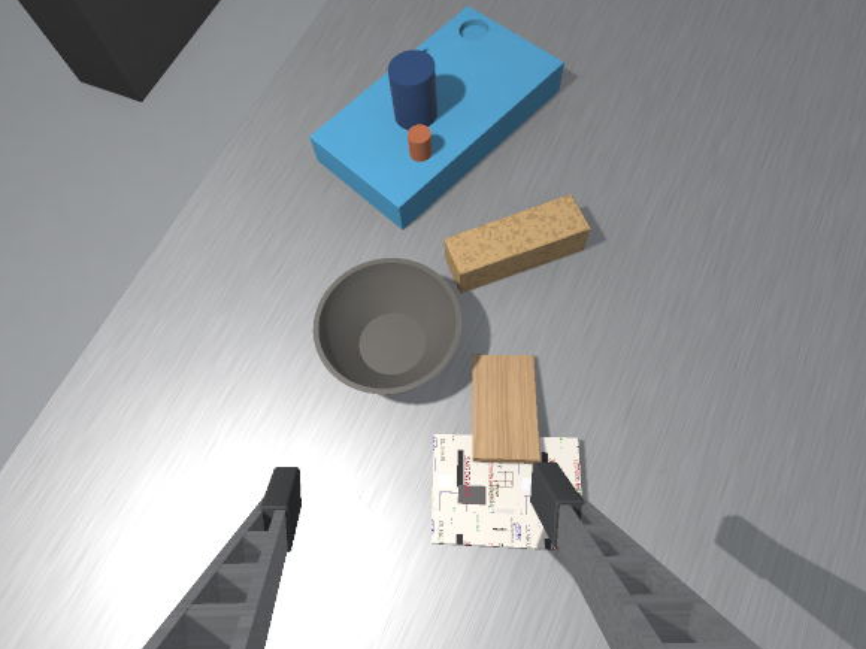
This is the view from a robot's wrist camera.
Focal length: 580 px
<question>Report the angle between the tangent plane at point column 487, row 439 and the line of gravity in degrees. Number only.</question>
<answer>80</answer>
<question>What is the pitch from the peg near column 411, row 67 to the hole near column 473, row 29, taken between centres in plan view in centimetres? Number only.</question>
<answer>9.4</answer>
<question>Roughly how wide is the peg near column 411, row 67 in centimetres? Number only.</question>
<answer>3.3</answer>
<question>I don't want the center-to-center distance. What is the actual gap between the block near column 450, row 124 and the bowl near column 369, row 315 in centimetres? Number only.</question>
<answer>4.9</answer>
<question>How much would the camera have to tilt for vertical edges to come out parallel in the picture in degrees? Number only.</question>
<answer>65</answer>
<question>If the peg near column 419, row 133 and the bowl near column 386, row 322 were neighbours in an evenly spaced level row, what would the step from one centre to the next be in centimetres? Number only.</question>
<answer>14.5</answer>
